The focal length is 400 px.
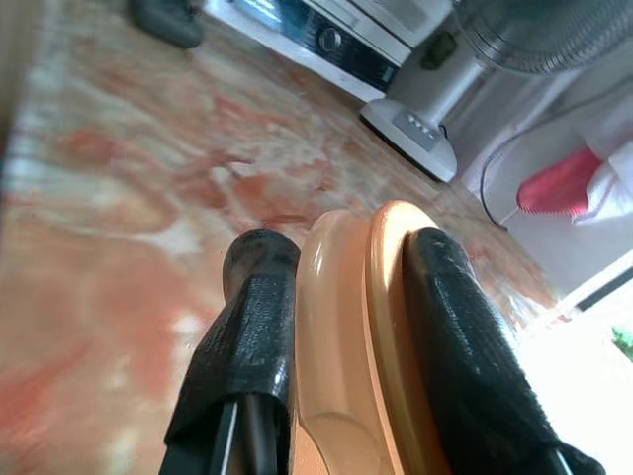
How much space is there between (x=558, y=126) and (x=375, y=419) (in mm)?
971

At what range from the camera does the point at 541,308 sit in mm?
620

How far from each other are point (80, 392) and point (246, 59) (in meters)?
0.554

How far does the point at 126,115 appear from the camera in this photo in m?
0.320

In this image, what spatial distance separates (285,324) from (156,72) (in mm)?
416

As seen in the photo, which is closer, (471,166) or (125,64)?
(125,64)

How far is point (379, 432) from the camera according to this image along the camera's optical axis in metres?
0.064

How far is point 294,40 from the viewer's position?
0.830 m

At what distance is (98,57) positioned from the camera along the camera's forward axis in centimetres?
35.9

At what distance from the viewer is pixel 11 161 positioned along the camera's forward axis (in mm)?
222

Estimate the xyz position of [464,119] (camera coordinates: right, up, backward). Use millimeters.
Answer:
(343, 279, -954)

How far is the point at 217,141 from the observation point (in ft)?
1.236

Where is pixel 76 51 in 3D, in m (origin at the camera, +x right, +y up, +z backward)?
(-0.211, 0.160, -0.345)

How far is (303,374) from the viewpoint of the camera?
7.1 centimetres

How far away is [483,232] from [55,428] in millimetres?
724

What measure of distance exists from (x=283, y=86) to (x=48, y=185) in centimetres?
45.4

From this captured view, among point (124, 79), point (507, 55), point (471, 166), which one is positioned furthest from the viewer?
point (471, 166)

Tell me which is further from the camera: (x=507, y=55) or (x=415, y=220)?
(x=507, y=55)

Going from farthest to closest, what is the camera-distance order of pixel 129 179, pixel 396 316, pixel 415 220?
1. pixel 129 179
2. pixel 415 220
3. pixel 396 316

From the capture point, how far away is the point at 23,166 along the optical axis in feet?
0.737

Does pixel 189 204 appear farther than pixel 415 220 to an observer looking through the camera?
Yes

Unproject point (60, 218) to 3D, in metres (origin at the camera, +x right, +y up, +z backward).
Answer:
(-0.140, 0.010, -0.215)

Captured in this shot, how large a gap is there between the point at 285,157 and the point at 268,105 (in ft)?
0.401
